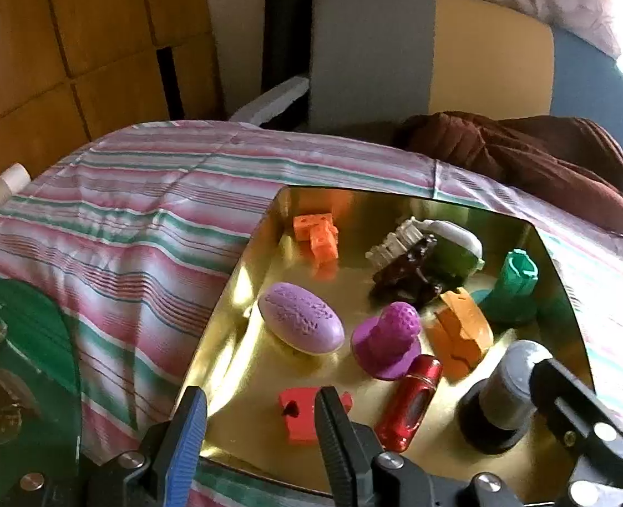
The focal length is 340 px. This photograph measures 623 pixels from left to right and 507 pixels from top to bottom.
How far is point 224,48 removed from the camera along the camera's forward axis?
126.0 cm

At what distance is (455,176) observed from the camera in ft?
1.562

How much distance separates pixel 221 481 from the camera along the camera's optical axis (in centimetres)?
17.7

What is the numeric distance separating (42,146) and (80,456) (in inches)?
31.31

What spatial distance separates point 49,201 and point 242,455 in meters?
0.541

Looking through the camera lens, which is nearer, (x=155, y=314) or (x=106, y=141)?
(x=155, y=314)

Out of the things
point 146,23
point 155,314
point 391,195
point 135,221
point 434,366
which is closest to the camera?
point 434,366

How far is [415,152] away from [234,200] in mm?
324

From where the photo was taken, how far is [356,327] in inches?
10.71

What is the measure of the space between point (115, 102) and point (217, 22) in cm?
66.6

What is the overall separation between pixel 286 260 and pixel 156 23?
1088mm

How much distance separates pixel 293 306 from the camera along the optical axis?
243 mm

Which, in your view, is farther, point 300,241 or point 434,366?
point 300,241

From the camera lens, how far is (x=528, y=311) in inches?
10.67

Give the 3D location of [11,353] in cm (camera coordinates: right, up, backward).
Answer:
(-30.2, -9.1, -23.5)

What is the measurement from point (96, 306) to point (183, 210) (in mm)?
169

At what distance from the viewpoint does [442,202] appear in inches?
12.93

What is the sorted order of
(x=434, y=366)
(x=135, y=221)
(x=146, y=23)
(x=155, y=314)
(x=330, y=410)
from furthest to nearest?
(x=146, y=23)
(x=135, y=221)
(x=155, y=314)
(x=434, y=366)
(x=330, y=410)

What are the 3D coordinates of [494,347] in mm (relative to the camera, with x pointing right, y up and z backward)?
(160, -73, -257)

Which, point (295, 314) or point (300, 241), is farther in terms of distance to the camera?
point (300, 241)

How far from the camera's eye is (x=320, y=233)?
1.082ft

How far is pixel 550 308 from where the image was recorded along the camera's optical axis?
25.4 cm

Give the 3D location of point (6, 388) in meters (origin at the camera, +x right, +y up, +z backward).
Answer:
(-0.283, -0.117, -0.205)
